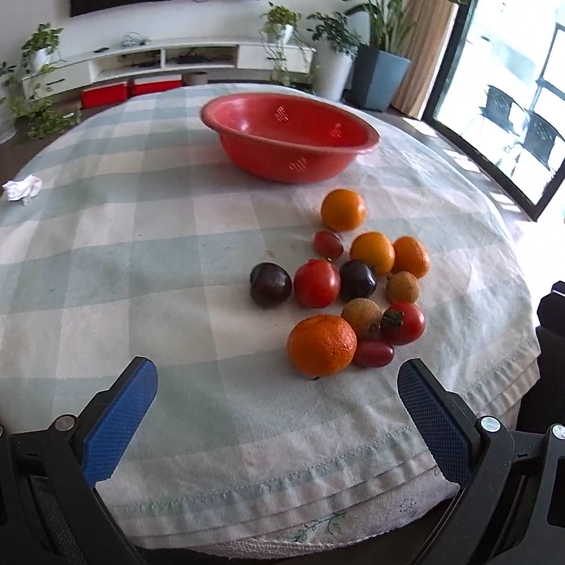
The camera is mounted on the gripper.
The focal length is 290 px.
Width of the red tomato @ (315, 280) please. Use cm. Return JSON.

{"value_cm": 3.1}

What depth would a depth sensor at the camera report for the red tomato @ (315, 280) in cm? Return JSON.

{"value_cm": 19.1}

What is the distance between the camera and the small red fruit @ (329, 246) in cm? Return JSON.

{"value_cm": 23.3}

